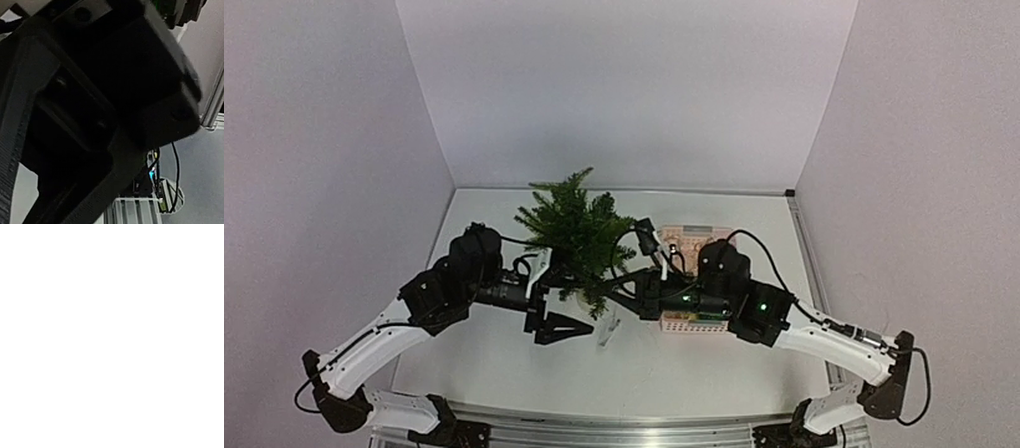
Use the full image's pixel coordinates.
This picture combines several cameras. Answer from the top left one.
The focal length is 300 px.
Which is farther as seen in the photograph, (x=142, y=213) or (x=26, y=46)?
(x=142, y=213)

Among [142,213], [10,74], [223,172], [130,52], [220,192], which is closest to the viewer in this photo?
[10,74]

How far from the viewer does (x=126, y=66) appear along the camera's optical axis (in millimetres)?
103

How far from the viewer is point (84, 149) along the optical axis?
98 millimetres

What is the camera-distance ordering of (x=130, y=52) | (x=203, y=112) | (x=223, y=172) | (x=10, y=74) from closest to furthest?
1. (x=10, y=74)
2. (x=130, y=52)
3. (x=223, y=172)
4. (x=203, y=112)

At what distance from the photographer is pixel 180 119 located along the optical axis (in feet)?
0.343

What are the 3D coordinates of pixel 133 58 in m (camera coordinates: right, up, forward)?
(0.008, 0.019, 0.101)

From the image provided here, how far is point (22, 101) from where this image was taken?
7.7cm

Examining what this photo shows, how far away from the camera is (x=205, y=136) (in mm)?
802

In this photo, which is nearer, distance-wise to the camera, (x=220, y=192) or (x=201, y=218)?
(x=201, y=218)

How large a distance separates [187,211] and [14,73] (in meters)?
0.578

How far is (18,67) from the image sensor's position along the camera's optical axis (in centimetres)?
7.8

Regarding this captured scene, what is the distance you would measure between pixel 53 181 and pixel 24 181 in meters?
0.511

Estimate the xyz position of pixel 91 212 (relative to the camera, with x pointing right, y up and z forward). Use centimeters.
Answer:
(-0.6, -3.1, 8.8)

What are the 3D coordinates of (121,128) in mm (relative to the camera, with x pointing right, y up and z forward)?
(3, -6, 104)

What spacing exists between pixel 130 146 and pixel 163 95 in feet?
0.072

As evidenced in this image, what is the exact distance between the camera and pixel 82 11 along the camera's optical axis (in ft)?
0.314

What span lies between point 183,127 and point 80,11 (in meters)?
0.055

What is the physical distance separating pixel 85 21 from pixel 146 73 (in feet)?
0.092

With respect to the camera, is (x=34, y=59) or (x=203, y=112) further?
(x=203, y=112)

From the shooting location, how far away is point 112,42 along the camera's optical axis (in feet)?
0.325

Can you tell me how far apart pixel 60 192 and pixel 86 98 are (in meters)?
0.033

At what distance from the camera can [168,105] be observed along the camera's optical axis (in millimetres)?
102
